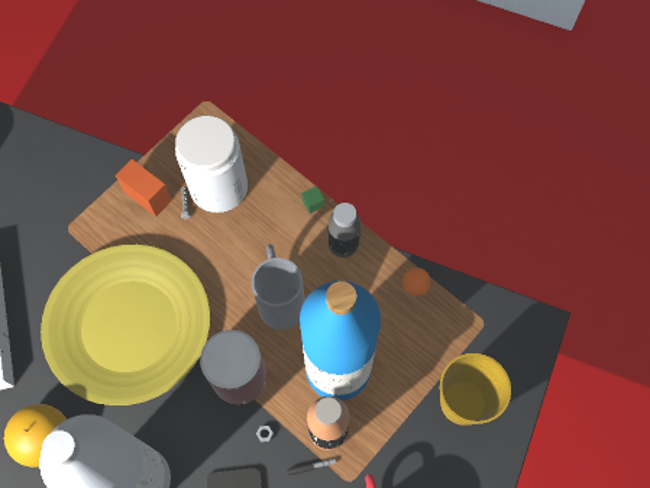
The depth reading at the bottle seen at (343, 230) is 1043 mm.
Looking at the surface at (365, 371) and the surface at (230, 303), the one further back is the surface at (230, 303).
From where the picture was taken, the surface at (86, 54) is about 2382 mm away.
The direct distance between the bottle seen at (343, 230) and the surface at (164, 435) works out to 360 mm.
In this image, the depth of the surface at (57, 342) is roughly 1058 mm.
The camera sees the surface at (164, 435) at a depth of 1024 mm.
